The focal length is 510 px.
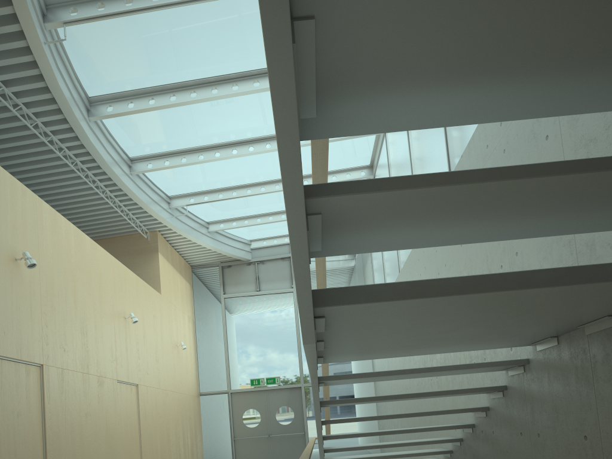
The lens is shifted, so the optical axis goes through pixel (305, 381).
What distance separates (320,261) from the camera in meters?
3.82

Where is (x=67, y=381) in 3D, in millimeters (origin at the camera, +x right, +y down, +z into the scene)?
(-3050, -6, 6487)

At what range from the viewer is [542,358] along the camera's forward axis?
3.40 meters

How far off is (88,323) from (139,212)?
3.82 metres

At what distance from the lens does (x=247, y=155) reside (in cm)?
891

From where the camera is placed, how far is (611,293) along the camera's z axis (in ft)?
6.59

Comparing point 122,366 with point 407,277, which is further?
point 122,366

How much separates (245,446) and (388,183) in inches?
497

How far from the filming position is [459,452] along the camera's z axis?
5665 millimetres

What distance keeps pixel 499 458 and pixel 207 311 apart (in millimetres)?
10763

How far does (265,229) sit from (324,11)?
12.8m

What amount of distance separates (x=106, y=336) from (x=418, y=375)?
568cm

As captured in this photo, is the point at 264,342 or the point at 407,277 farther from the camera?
the point at 264,342

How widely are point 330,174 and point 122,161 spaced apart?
164 inches

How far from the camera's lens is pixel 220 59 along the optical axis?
6760 millimetres

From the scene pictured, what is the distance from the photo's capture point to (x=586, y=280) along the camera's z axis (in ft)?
5.93

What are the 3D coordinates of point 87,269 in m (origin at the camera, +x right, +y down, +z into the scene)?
(-3.17, -1.63, 7.36)

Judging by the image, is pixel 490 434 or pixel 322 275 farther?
pixel 490 434

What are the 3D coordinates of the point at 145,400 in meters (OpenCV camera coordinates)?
(-2.95, 0.35, 9.35)

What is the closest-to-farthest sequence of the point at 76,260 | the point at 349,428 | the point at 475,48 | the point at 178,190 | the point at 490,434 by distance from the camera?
the point at 475,48
the point at 490,434
the point at 76,260
the point at 178,190
the point at 349,428

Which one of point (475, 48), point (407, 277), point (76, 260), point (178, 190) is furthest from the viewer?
point (178, 190)

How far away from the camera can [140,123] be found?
7900 mm

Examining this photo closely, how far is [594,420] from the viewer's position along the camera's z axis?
2822 millimetres
